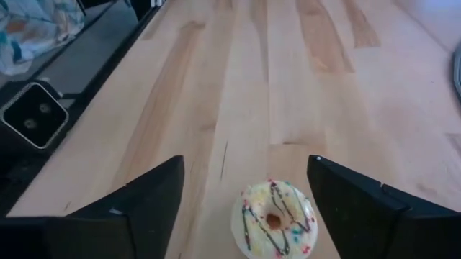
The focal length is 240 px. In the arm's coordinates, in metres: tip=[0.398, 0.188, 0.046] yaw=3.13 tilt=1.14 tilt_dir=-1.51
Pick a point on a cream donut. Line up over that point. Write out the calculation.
Cream donut: at (274, 227)
Where the gripper would land: (257, 204)
Error right in the picture ≈ 0.008 m
Error up in the picture ≈ -0.013 m
Picture right, in the arm's axes = (cos(yaw), sin(yaw)) = (cos(3.13), sin(3.13)) = (-1.000, 0.012)
Picture up, in the arm's axes = (-sin(yaw), cos(yaw)) = (-0.012, -1.000)
Move = error right × picture right + error up × picture up = 0.008 × (-1.000, 0.012) + (-0.013) × (-0.012, -1.000) = (-0.008, 0.013) m
Goal = tip + move = (0.398, 0.188) + (-0.008, 0.013) = (0.390, 0.201) m
Length of the move = √((-0.008)² + 0.013²) = 0.015 m
Lined up to begin with (within 0.02 m)? 0.015 < 0.02, so yes
